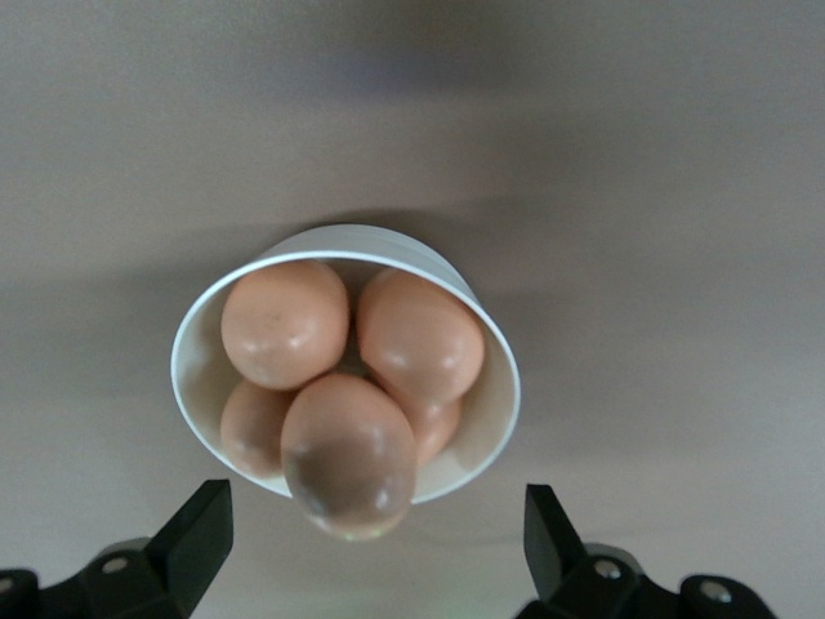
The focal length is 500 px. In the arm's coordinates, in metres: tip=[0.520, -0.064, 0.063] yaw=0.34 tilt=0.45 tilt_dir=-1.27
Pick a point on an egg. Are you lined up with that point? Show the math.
Egg: pixel (348, 454)
Where the gripper would land: (382, 493)
Error right in the image ≈ -0.009 m
Error up in the image ≈ 0.022 m
Image right, in the arm's axes = (cos(yaw), sin(yaw)) = (cos(0.34), sin(0.34)) = (0.943, 0.333)
Image up, in the arm's axes = (-sin(yaw), cos(yaw)) = (-0.333, 0.943)
Move = error right × image right + error up × image up = -0.009 × (0.943, 0.333) + 0.022 × (-0.333, 0.943) = (-0.016, 0.018) m
New position = tip + move = (0.520, -0.064) + (-0.016, 0.018) = (0.504, -0.046) m
Distance to move = √((-0.016)² + 0.018²) = 0.024 m
Lined up (within 0.02 m)? 0.024 ≥ 0.02, so no
